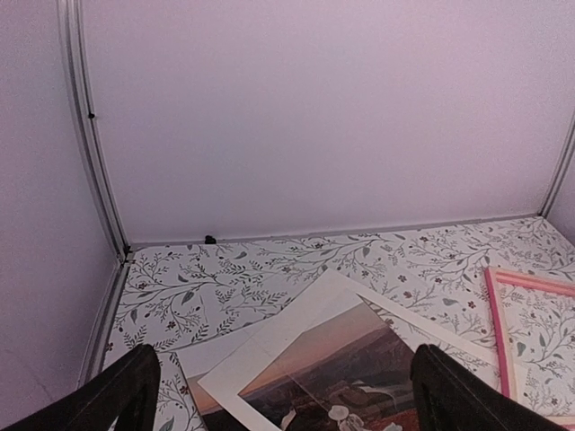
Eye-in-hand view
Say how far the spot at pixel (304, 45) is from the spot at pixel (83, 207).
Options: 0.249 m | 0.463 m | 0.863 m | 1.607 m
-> 0.463 m
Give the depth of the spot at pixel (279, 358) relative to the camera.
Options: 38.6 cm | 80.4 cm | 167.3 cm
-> 38.6 cm
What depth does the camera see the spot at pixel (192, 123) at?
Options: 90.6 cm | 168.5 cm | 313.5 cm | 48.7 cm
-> 48.7 cm
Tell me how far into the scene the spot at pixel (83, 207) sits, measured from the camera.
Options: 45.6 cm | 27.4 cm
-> 45.6 cm
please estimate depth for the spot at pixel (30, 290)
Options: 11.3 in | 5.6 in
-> 11.3 in
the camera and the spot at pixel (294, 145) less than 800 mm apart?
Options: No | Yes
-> Yes
